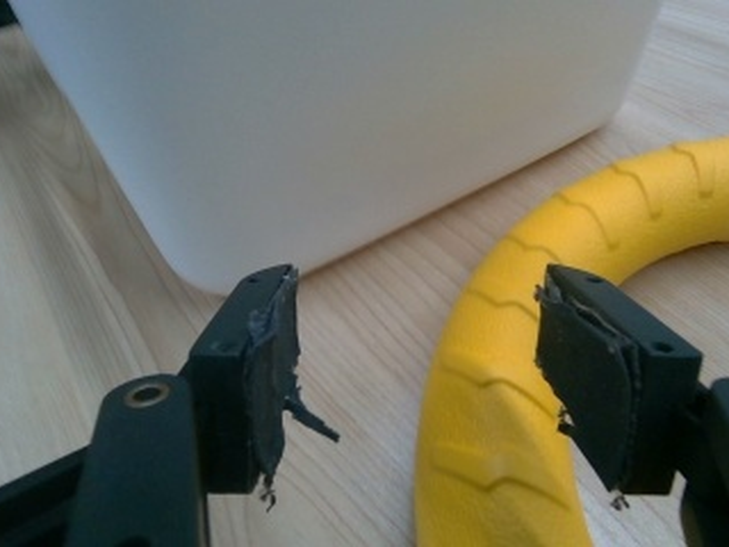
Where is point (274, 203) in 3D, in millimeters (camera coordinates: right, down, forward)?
(-30, -24, 168)

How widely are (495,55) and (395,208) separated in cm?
6.8

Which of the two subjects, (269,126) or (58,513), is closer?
(58,513)

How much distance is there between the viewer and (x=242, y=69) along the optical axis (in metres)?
0.133

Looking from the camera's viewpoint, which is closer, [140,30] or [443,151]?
[140,30]

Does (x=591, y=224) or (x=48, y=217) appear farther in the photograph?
(x=48, y=217)

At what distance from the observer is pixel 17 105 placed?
334 mm

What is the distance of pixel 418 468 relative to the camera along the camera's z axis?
0.124 m

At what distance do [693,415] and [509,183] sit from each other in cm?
18.3

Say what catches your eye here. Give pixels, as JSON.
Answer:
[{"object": "ribbed yellow foam ring", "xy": [500, 399]}]

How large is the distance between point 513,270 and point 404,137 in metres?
0.065

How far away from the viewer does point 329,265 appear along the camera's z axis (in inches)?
8.38

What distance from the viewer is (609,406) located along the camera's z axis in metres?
0.074

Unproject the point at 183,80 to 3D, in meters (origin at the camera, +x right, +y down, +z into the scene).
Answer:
(-0.047, -0.050, 0.129)

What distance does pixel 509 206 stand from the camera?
0.743 feet

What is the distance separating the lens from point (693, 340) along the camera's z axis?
6.78 inches

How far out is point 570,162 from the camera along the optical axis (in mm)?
243

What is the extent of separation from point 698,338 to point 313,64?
160 millimetres
